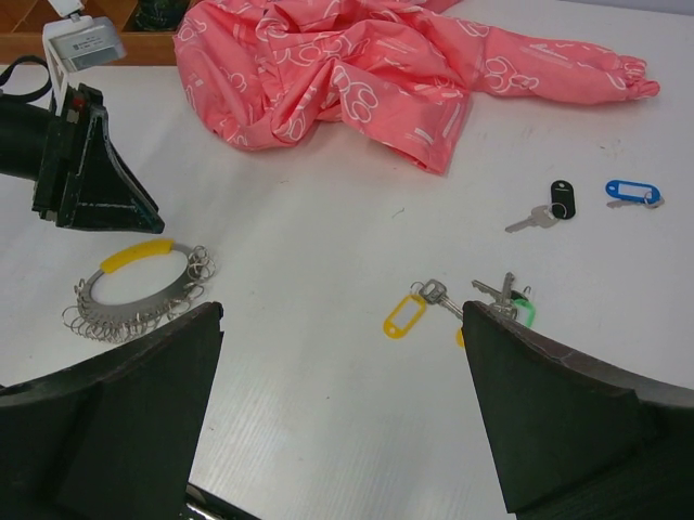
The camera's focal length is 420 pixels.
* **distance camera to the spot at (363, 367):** 37.8 cm.
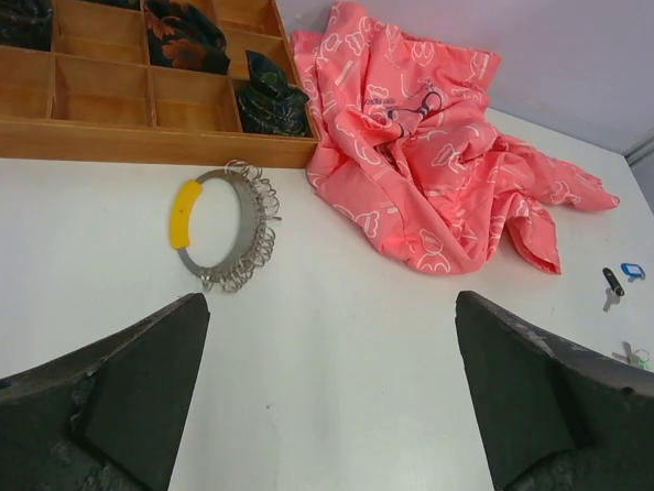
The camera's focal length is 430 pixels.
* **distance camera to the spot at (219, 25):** 52.7 cm.
